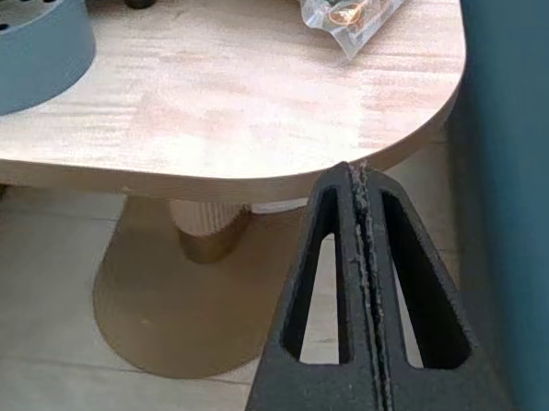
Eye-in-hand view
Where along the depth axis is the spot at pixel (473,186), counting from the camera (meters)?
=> around 0.782 m
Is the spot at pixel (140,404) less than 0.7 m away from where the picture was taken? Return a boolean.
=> false
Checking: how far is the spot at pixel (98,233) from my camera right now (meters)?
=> around 1.172 m
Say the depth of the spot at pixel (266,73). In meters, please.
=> around 0.367 m
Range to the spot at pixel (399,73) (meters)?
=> around 0.360 m
